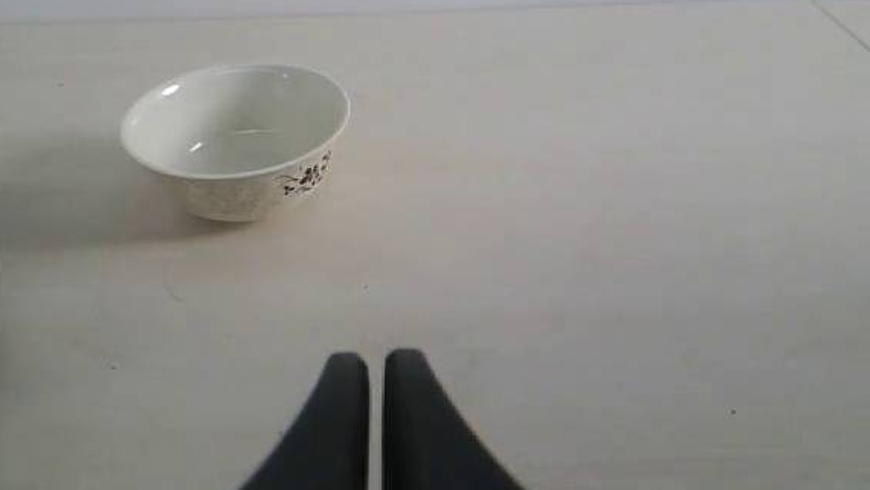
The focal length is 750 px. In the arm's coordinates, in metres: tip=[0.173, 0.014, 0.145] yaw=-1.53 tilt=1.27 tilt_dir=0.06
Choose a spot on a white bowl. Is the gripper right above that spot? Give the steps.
White bowl: pixel (237, 136)
Spot straight below the gripper: below the picture
Gap right in the picture ≈ -0.093 m
Gap up in the picture ≈ 0.324 m
Picture right, in the arm's axes = (cos(yaw), sin(yaw)) = (cos(-1.53), sin(-1.53)) = (0.041, -0.999)
Picture up, in the arm's axes = (-sin(yaw), cos(yaw)) = (0.999, 0.041)
Move = gap right · picture right + gap up · picture up = -0.093 · (0.041, -0.999) + 0.324 · (0.999, 0.041) = (0.320, 0.106) m
Target = tip + move = (0.173, 0.014) + (0.320, 0.106) = (0.493, 0.120) m
Length of the move = √(0.320² + 0.106²) = 0.337 m
Lined up (within 0.02 m)? 0.337 ≥ 0.02, so no
